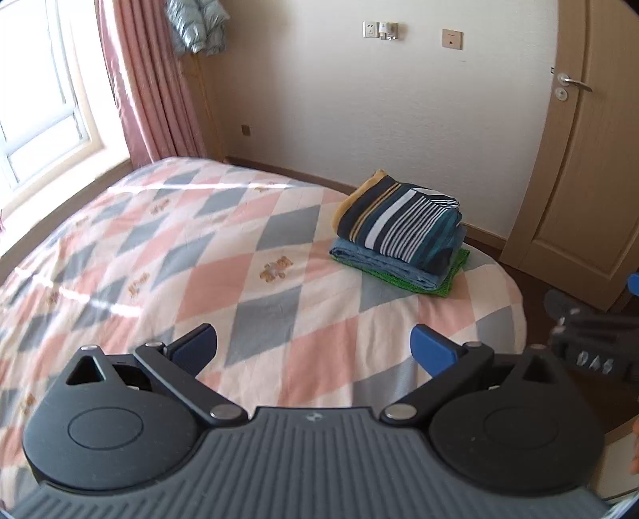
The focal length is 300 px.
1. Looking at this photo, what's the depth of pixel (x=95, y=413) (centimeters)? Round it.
About 5 cm.
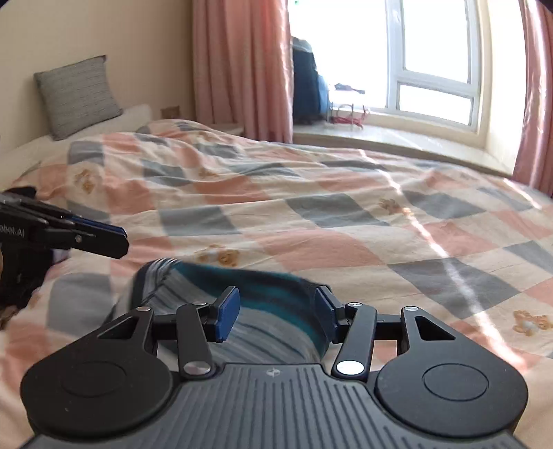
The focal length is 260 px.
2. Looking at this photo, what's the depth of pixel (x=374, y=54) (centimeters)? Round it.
About 160 cm.
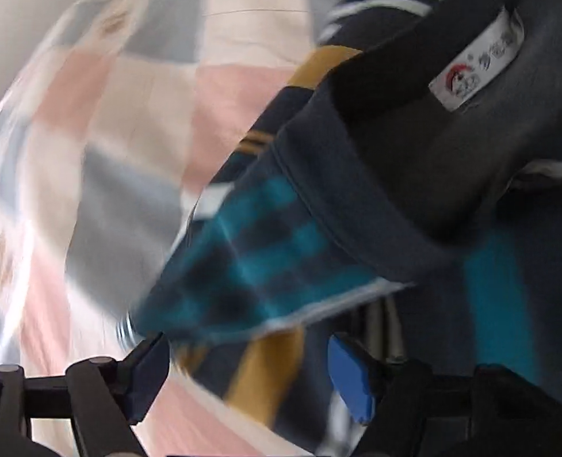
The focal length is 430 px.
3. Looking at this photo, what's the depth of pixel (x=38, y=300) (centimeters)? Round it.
About 43 cm.
